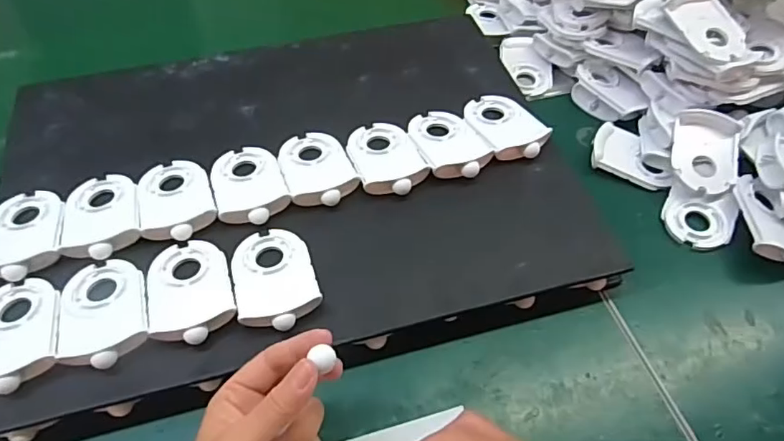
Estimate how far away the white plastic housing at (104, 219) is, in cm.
44.7
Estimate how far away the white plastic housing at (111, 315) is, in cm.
38.8
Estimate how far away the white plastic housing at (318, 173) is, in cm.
47.7
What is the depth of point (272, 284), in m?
0.401
